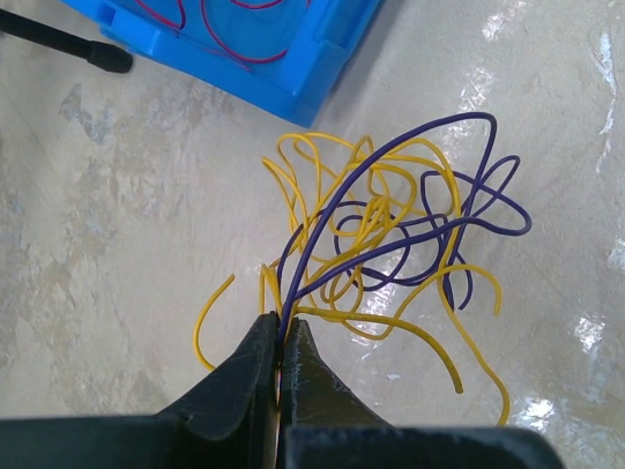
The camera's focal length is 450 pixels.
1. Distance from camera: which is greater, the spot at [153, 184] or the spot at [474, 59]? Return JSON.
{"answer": "spot at [153, 184]"}
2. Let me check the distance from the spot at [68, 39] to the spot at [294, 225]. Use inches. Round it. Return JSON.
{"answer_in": 8}
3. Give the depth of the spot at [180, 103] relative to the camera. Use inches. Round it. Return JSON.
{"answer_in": 12}
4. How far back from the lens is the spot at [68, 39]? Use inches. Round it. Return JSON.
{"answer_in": 12}
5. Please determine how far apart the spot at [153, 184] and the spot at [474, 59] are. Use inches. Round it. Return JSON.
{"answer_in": 9}
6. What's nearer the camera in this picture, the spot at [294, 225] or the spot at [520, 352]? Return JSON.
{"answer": "spot at [520, 352]"}
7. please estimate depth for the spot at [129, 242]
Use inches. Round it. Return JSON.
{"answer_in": 13}
